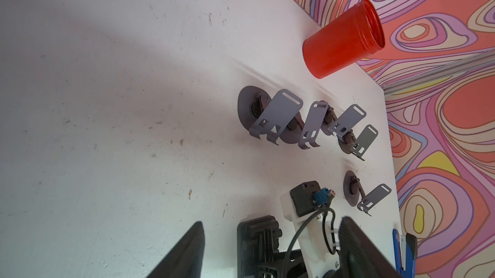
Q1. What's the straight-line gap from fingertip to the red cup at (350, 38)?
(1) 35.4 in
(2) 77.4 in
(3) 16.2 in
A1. 3

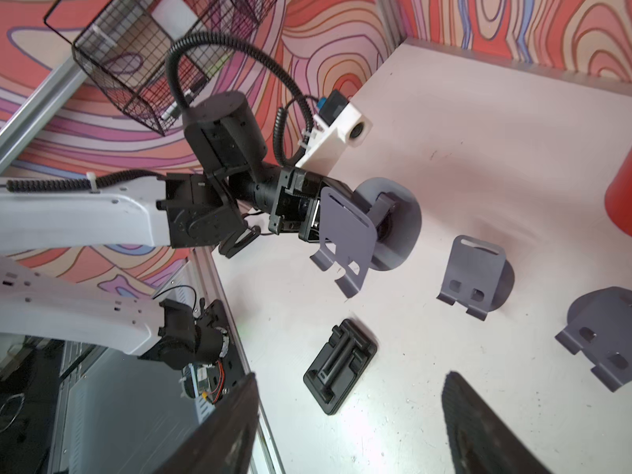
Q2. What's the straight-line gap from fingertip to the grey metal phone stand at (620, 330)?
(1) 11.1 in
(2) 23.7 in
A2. 1

